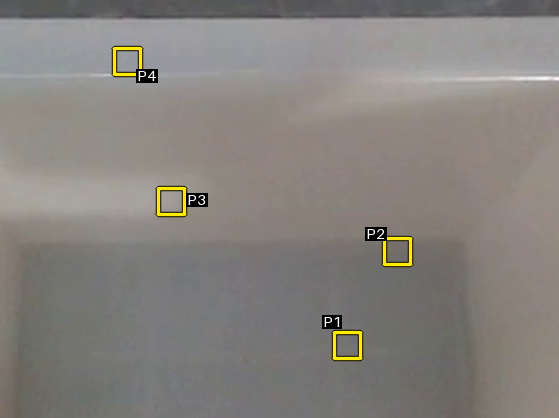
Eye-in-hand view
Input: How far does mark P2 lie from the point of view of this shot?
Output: Somewhere near 6.9 inches.
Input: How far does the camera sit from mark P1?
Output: Estimated at 6.8 inches.
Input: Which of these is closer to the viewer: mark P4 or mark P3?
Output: It looks like mark P4 is nearer.
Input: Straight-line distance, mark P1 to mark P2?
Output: roughly 0.9 inches
